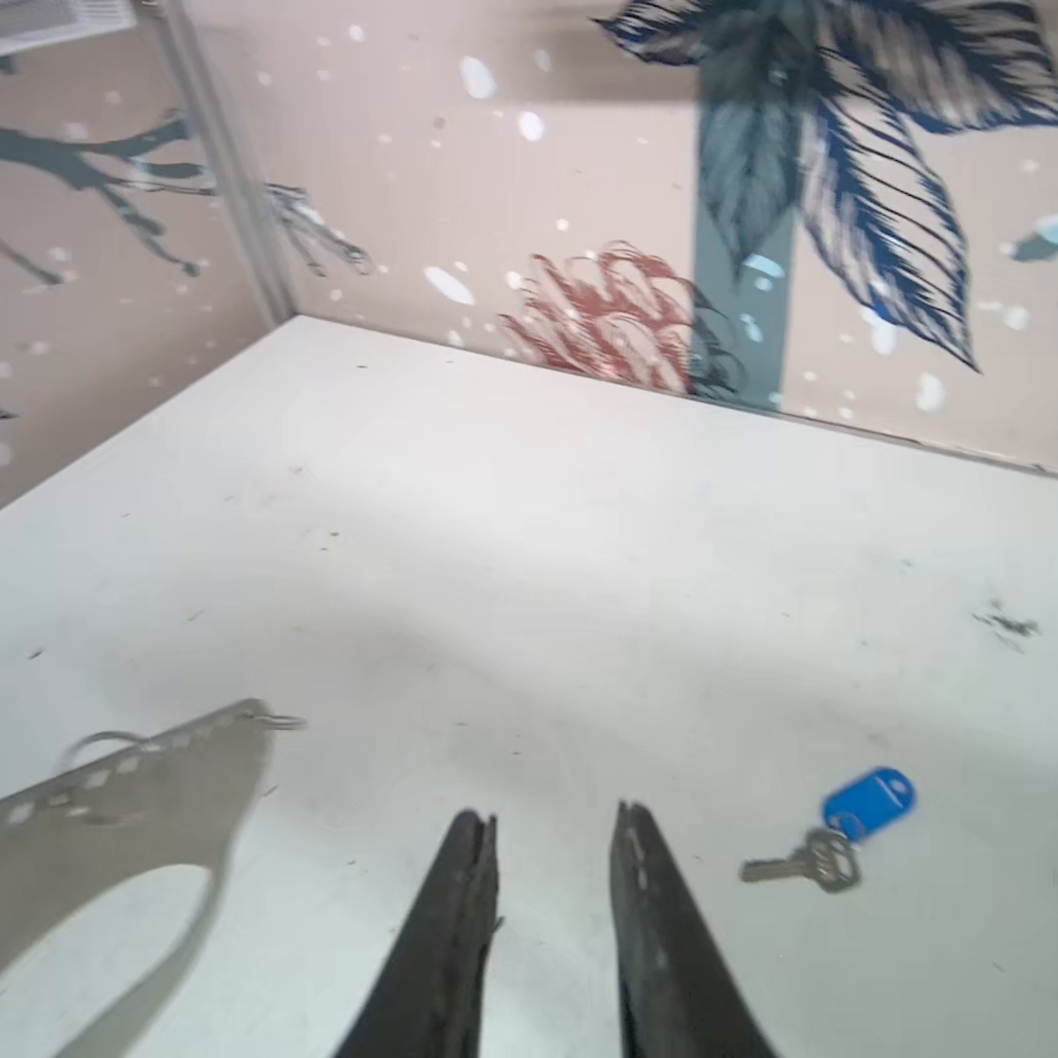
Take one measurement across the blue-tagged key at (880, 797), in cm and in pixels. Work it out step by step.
Actual size ≈ 4.8 cm
Edge pixels: (828, 828), (909, 781)
Apparent size = √((909 − 828)² + (828 − 781)²) = 94 px
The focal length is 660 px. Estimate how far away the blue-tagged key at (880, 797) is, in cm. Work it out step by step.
Depth = focal length × actual size / apparent size = 660 × 4.8 / 94 = 33.7 cm
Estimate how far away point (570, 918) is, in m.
0.304
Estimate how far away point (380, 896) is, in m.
0.320
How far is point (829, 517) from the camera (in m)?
0.468
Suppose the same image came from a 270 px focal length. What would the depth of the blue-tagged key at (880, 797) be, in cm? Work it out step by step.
Depth = focal length × actual size / apparent size = 270 × 4.8 / 94 = 13.8 cm
